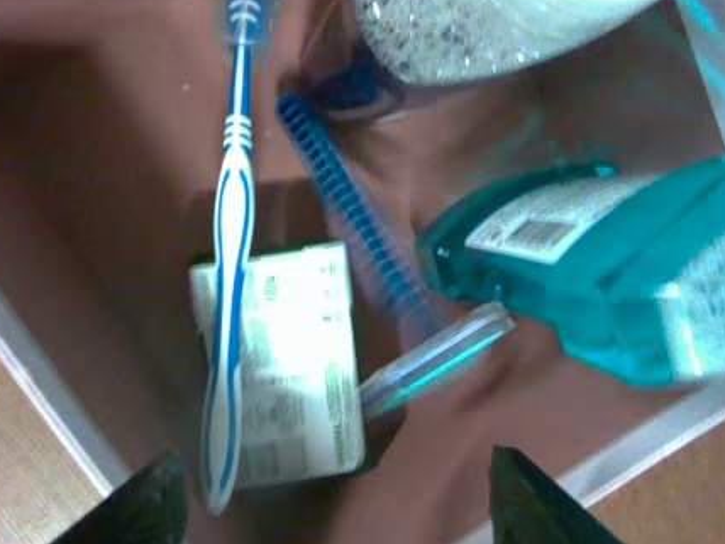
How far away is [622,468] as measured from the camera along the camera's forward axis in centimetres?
16.0

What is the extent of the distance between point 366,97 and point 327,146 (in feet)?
0.171

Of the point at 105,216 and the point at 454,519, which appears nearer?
the point at 454,519

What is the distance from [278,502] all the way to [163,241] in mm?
119

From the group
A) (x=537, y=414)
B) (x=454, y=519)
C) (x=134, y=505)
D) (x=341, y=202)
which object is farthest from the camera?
(x=341, y=202)

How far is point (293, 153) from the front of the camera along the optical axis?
8.60 inches

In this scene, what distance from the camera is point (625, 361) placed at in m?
0.119

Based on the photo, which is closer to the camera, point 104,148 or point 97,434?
point 97,434

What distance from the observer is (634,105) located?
0.187 meters

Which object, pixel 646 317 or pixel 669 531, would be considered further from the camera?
pixel 669 531

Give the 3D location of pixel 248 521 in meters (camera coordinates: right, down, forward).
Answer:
(-0.044, 0.096, 0.206)

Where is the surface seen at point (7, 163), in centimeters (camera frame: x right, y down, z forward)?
(-12.8, -3.9, 18.9)

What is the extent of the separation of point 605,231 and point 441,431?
125 mm

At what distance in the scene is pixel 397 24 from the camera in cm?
12.0

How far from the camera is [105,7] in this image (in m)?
0.184

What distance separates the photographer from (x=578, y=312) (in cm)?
12.8

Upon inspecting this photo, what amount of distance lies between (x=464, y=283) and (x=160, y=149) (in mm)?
124

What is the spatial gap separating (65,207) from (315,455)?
13.4 cm

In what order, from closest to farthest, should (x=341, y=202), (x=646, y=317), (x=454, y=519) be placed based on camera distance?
(x=646, y=317) < (x=454, y=519) < (x=341, y=202)

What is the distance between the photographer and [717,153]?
166mm

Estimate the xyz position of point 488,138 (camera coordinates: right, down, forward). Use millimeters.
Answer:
(52, -56, 235)

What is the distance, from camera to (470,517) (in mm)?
170

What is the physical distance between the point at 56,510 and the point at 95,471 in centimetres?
12.4
